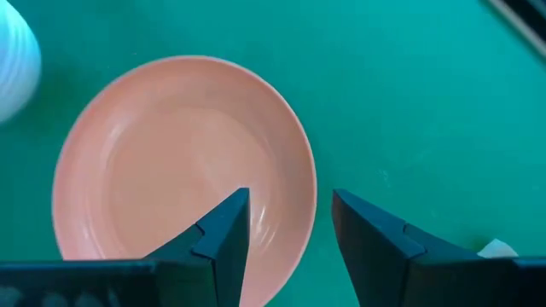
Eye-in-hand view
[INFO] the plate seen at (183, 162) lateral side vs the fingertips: left
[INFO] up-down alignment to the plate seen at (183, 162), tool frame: down: 5 centimeters
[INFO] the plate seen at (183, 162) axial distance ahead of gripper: 15 centimeters
